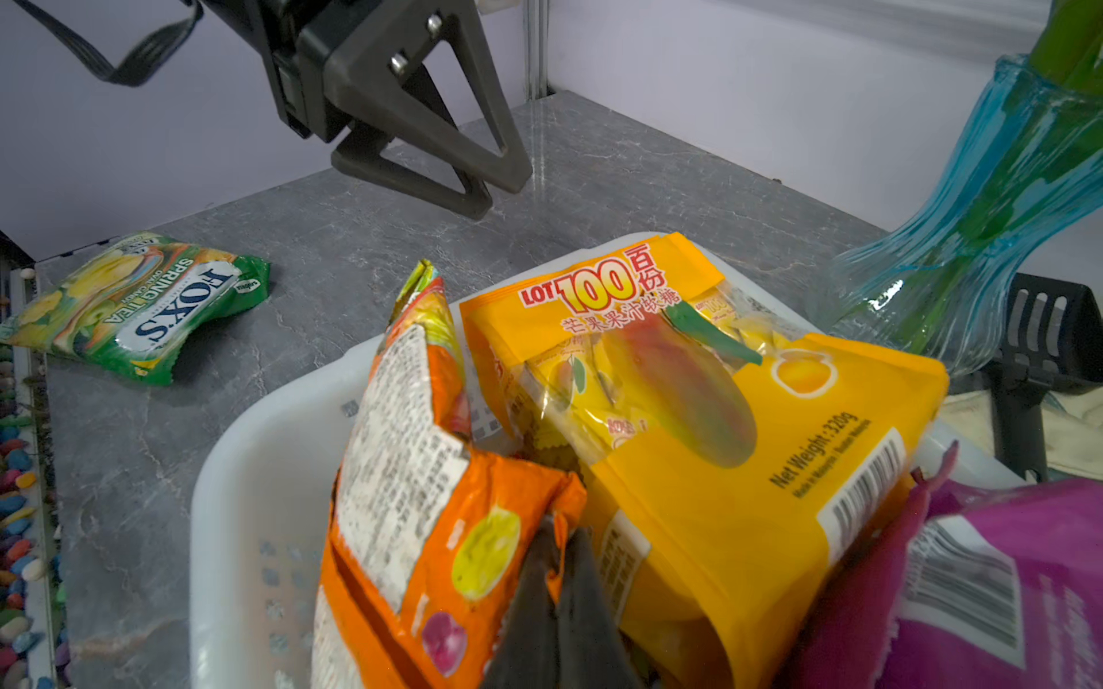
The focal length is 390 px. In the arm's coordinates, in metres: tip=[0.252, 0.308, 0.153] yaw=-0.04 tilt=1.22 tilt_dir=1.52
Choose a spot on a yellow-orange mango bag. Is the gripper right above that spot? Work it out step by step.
Yellow-orange mango bag: pixel (687, 389)
Where the gripper would land: (554, 557)
Offset right in the image ≈ 0.047 m
Offset up in the image ≈ 0.053 m
Image right, in the arm's axes = (cos(yaw), sin(yaw)) = (cos(-0.04), sin(-0.04)) = (0.999, -0.040)
Image up, in the arm's axes = (-sin(yaw), cos(yaw)) = (0.040, 0.999)
Move = offset right * image right + offset up * image up = 0.047 * (0.999, -0.040) + 0.053 * (0.040, 0.999) = (0.049, 0.051) m
New position = tip + move = (0.252, 0.308) + (0.049, 0.051) = (0.301, 0.359) m
Length of the move = sqrt(0.049^2 + 0.051^2) = 0.071 m
Lined up (within 0.02 m)? 0.071 >= 0.02, so no
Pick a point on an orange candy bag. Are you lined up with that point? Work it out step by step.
Orange candy bag: pixel (407, 476)
Where the gripper would land: (554, 557)
Offset right in the image ≈ -0.031 m
Offset up in the image ≈ 0.007 m
Image right, in the arm's axes = (cos(yaw), sin(yaw)) = (cos(-0.04), sin(-0.04)) = (0.999, -0.040)
Image up, in the arm's axes = (-sin(yaw), cos(yaw)) = (0.040, 0.999)
Move = offset right * image right + offset up * image up = -0.031 * (0.999, -0.040) + 0.007 * (0.040, 0.999) = (-0.031, 0.008) m
New position = tip + move = (0.252, 0.308) + (-0.031, 0.008) = (0.221, 0.316) m
Length of the move = sqrt((-0.031)^2 + 0.008^2) = 0.032 m
Lined up (within 0.02 m)? 0.032 >= 0.02, so no
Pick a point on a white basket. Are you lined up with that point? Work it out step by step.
White basket: pixel (221, 476)
Where the gripper would land: (554, 557)
Offset right in the image ≈ -0.122 m
Offset up in the image ≈ 0.033 m
Image right, in the arm's axes = (cos(yaw), sin(yaw)) = (cos(-0.04), sin(-0.04)) = (0.999, -0.040)
Image up, in the arm's axes = (-sin(yaw), cos(yaw)) = (0.040, 0.999)
Move = offset right * image right + offset up * image up = -0.122 * (0.999, -0.040) + 0.033 * (0.040, 0.999) = (-0.121, 0.038) m
New position = tip + move = (0.252, 0.308) + (-0.121, 0.038) = (0.131, 0.346) m
Length of the move = sqrt((-0.121)^2 + 0.038^2) = 0.127 m
Lined up (within 0.02 m)? 0.127 >= 0.02, so no
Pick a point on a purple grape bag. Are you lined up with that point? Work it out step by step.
Purple grape bag: pixel (985, 565)
Where the gripper would land: (554, 557)
Offset right in the image ≈ 0.117 m
Offset up in the image ≈ 0.002 m
Image right, in the arm's axes = (cos(yaw), sin(yaw)) = (cos(-0.04), sin(-0.04)) = (0.999, -0.040)
Image up, in the arm's axes = (-sin(yaw), cos(yaw)) = (0.040, 0.999)
Move = offset right * image right + offset up * image up = 0.117 * (0.999, -0.040) + 0.002 * (0.040, 0.999) = (0.117, -0.003) m
New position = tip + move = (0.252, 0.308) + (0.117, -0.003) = (0.369, 0.305) m
Length of the move = sqrt(0.117^2 + (-0.003)^2) = 0.117 m
Lined up (within 0.02 m)? 0.117 >= 0.02, so no
